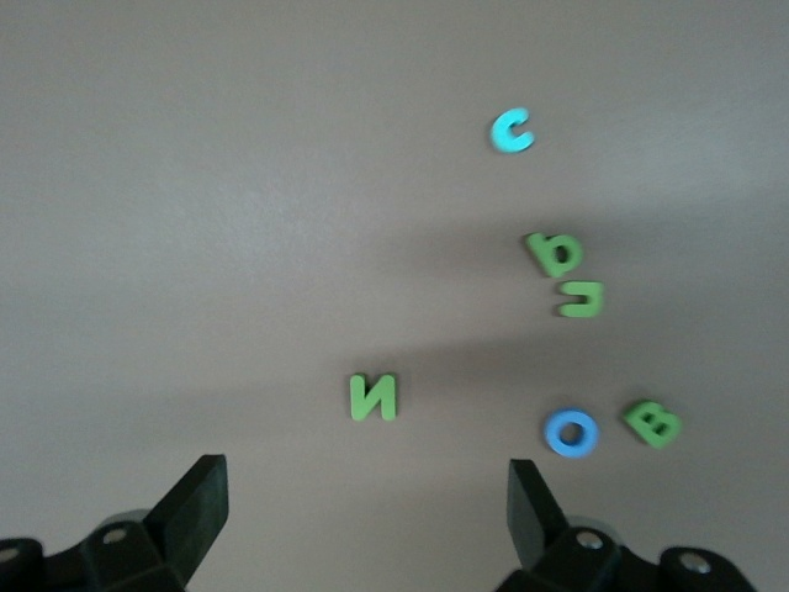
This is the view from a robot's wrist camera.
The green letter seen at x=382, y=394 lies ahead of the gripper tips, along the gripper axis, by 7 in.
